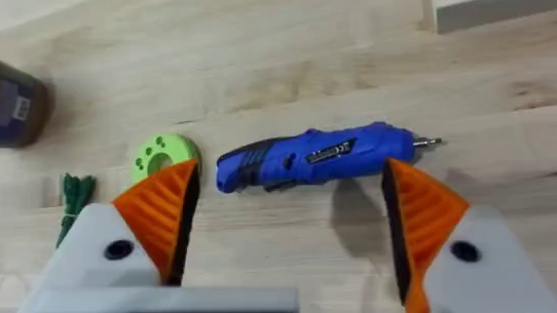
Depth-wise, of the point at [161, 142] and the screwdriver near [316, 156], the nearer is the screwdriver near [316, 156].
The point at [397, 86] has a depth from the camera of 0.37m.
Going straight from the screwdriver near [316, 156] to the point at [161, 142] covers 0.21m.
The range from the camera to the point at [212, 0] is 0.49m.
